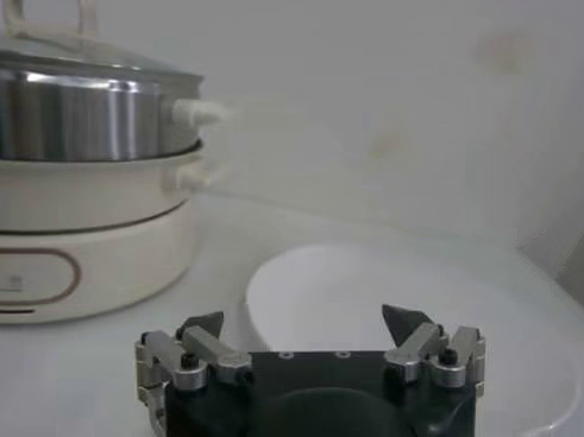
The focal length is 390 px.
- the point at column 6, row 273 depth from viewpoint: 309 millimetres
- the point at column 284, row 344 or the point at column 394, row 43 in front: The point at column 284, row 344
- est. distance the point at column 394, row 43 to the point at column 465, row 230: 353 millimetres
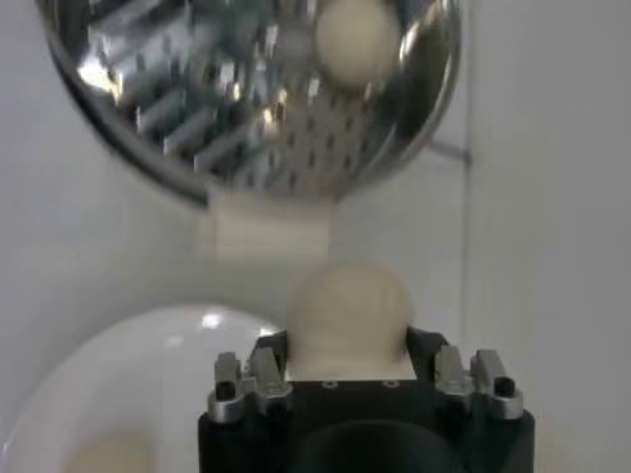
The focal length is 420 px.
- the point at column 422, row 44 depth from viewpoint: 340 millimetres
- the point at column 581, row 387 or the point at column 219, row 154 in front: The point at column 219, row 154
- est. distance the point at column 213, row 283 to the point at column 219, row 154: 177 millimetres
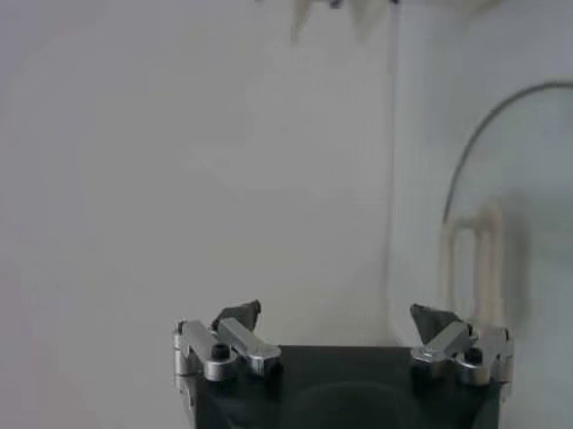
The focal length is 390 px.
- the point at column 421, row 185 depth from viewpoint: 513 millimetres
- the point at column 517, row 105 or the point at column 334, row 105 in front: The point at column 517, row 105
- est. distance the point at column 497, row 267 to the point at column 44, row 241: 665 millimetres
